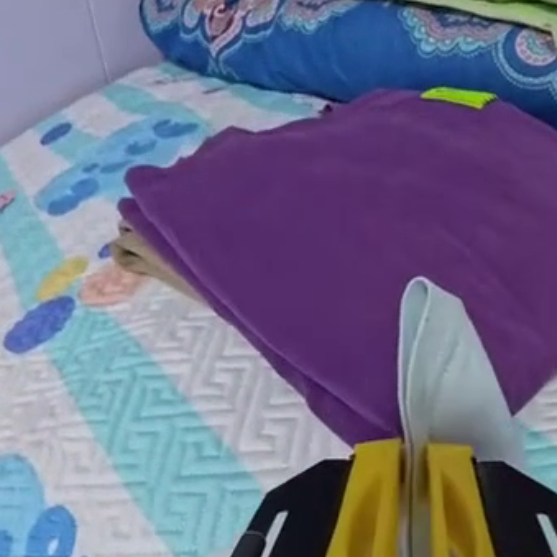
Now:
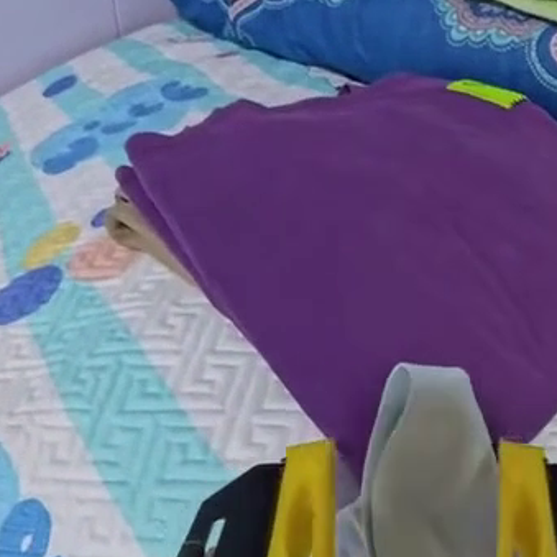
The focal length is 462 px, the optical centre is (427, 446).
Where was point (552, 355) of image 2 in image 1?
[541, 325]
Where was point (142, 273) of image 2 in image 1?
[149, 295]
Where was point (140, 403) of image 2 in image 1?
[155, 409]
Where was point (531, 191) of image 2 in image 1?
[508, 180]
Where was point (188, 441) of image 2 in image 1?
[202, 439]
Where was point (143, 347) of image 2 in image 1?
[155, 359]
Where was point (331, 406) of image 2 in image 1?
[334, 391]
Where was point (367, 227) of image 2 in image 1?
[356, 227]
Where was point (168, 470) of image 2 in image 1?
[184, 467]
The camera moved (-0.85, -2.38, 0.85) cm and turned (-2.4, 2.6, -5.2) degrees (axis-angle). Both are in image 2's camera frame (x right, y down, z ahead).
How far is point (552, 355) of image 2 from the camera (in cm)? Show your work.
Same point in image 1: (541, 325)
Lens distortion: small
Corrected for the turn = (541, 325) rotated by (2.4, -2.6, 5.2) degrees = (532, 315)
Parallax in y = 315 − 355 = -40 px
Pixels from centre = 315 − 446 = -131 px
Depth = (focal length × move down − pixels from centre × move ahead) / parallax = (462 × (-2.38) − (-131) × 0.85) / (-40) = (-1099.56 − (-111.35)) / (-40) = -988.21 / (-40) = 24.7 cm
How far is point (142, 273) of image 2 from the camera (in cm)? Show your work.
Same point in image 1: (149, 295)
Lens distortion: too large to triangulate
Estimated depth ≈ 28.7 cm
